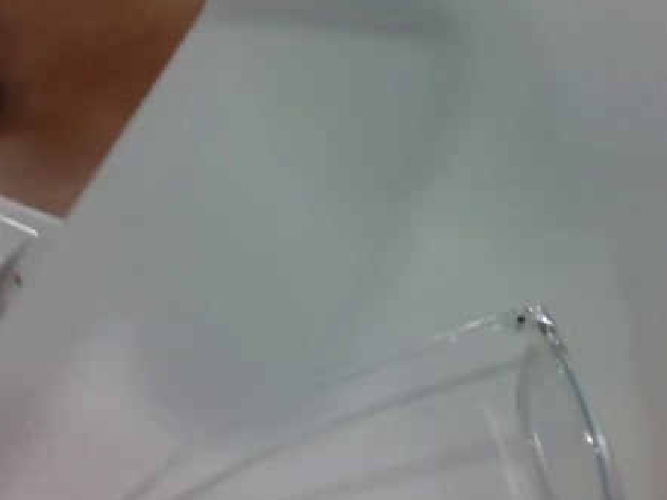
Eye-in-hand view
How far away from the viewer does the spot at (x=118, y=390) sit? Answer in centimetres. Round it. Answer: 30cm
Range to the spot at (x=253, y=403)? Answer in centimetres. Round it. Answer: 30cm
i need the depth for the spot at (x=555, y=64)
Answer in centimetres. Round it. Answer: 34cm
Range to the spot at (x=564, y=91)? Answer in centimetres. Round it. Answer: 34cm
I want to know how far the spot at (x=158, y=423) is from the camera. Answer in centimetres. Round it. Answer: 30cm
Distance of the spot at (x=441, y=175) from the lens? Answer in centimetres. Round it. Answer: 33cm
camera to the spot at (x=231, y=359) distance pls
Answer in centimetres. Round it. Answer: 31cm
